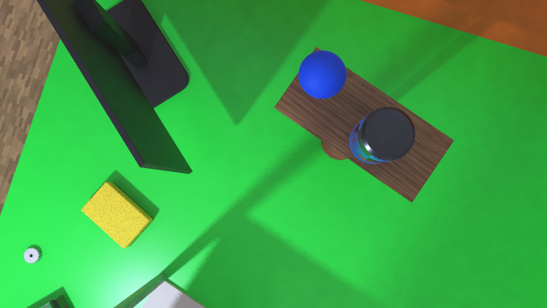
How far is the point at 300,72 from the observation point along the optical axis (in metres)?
0.733

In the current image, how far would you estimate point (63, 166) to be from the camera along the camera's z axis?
1.078m

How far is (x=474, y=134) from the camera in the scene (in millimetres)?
1075

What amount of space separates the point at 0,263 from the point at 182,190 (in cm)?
39.0

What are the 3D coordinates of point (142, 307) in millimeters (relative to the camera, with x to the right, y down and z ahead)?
(-256, 300, 1048)

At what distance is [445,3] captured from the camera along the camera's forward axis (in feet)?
3.227

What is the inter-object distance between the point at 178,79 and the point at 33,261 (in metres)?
0.458

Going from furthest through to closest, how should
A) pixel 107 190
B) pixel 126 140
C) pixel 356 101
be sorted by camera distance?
pixel 107 190 → pixel 356 101 → pixel 126 140

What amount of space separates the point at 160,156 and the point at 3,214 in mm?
530

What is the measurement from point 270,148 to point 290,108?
30.6cm

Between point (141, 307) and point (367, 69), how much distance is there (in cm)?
65.0

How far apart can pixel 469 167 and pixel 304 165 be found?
1.078ft

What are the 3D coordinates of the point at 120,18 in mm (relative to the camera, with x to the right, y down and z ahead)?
(-310, -274, 1085)

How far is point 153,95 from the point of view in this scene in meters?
1.075

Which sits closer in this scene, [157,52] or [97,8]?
[97,8]

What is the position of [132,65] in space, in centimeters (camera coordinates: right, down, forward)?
(-28.4, -17.9, 107.9)

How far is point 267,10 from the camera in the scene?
109.3 cm

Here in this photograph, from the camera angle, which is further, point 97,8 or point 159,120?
point 159,120

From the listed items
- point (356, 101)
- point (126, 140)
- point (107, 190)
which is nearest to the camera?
point (126, 140)

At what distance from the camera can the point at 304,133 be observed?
1.078 meters

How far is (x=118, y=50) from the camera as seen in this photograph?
36.86 inches

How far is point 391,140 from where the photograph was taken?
0.651 metres

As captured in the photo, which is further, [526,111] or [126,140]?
[526,111]
